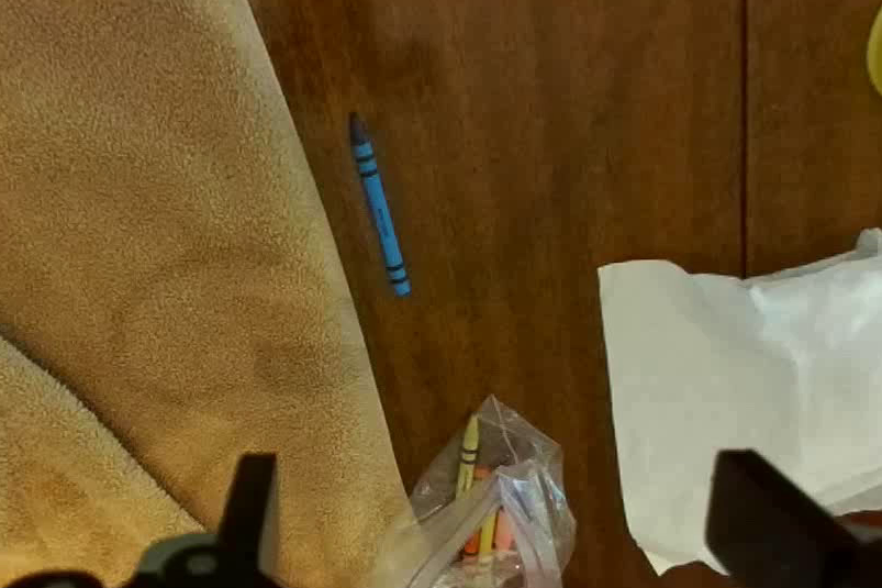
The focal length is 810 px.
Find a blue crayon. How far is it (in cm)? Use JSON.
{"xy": [364, 151], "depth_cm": 34.7}
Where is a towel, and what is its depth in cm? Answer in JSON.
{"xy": [12, 134], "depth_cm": 34.0}
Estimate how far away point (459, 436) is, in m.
0.421
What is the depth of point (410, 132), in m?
0.348
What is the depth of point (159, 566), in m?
0.115
